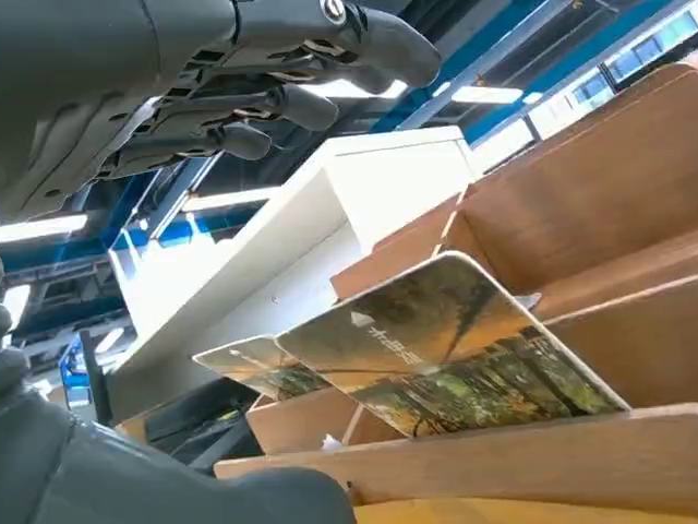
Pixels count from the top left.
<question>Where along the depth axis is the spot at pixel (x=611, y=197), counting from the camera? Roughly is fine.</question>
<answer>roughly 18 cm</answer>
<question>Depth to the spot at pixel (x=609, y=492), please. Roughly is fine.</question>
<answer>roughly 8 cm</answer>
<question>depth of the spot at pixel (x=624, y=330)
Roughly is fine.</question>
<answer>roughly 10 cm</answer>
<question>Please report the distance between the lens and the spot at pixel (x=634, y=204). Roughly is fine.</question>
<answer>roughly 17 cm</answer>
